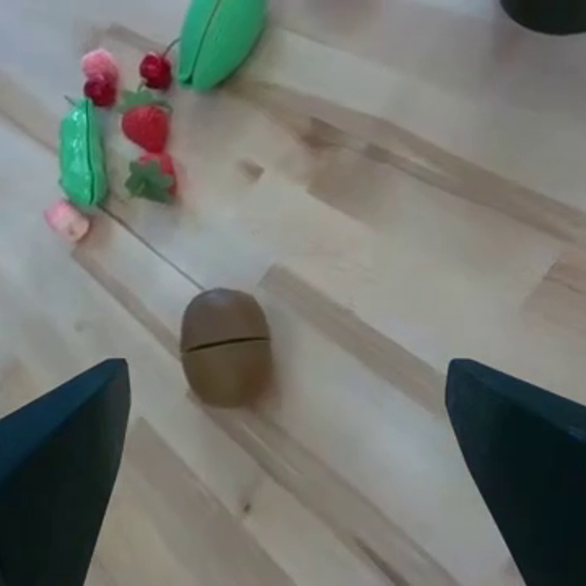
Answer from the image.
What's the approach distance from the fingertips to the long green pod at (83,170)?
0.295 m

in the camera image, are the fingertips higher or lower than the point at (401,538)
higher

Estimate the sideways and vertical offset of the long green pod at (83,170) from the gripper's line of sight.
0.135 m to the left, then 0.002 m up

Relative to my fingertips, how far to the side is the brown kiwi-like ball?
0.025 m to the left

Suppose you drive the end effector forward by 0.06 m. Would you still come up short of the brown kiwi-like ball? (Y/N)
Y

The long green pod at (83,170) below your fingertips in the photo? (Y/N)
N

